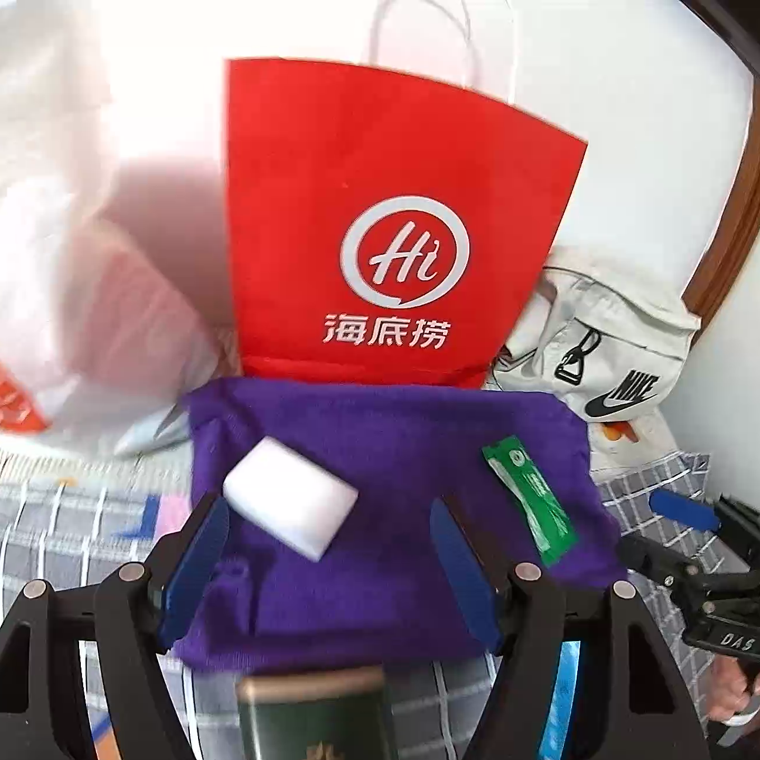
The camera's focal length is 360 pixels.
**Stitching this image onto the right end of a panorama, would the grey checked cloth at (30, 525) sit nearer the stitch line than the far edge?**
Yes

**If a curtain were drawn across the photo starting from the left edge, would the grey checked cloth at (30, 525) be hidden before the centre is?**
Yes

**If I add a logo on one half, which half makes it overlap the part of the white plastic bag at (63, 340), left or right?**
Left

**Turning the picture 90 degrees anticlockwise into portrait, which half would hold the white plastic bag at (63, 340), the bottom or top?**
Bottom

